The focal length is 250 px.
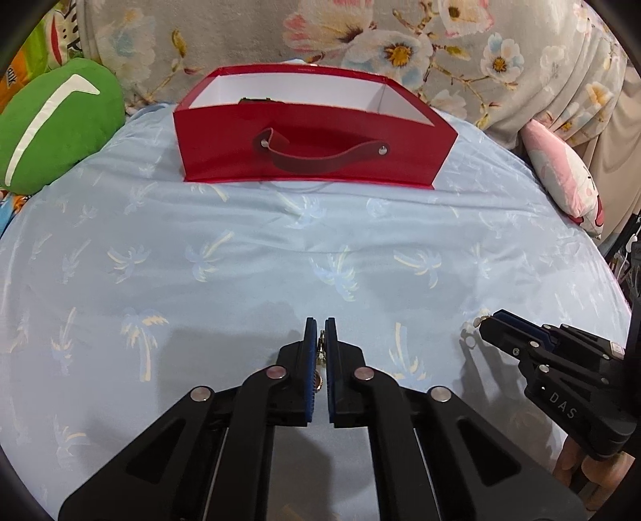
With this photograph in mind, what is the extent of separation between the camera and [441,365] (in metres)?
0.150

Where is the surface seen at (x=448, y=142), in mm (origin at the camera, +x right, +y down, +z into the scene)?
(159, -145, 250)

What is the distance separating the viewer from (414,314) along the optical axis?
0.578 feet

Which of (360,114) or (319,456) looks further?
(360,114)

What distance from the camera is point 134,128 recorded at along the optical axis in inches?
12.47

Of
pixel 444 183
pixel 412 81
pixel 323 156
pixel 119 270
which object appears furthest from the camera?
pixel 412 81

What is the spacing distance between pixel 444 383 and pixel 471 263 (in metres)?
0.135

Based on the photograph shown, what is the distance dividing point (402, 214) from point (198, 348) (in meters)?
0.224

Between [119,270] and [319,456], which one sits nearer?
[319,456]

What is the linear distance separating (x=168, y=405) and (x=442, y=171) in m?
0.454

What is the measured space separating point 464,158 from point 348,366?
20.67 inches

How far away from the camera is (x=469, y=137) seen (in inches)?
18.84

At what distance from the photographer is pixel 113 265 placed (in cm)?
16.0

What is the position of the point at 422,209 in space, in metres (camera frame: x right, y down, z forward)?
(0.115, -0.058, 0.258)

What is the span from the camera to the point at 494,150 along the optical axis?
495 mm

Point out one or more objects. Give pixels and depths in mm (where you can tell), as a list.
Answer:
- bed (240, 240): 197 mm
- red box (313, 144): 238 mm
- gold earring (319, 353)

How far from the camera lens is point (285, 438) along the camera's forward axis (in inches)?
4.36

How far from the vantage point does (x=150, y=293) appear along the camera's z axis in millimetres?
153
